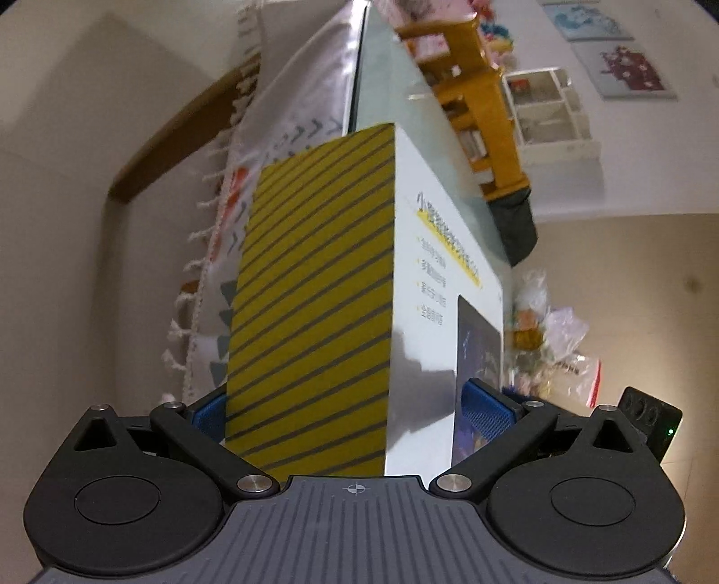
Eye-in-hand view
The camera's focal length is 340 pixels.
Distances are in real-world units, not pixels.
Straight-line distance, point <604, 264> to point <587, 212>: 26.9 centimeters.
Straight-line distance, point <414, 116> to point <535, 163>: 148.3 centimeters.
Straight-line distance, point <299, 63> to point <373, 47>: 7.6 centimeters.
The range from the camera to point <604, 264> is 114.1 centimeters.
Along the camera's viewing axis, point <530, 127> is 145.0 centimeters out.
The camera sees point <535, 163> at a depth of 142.9 centimeters.
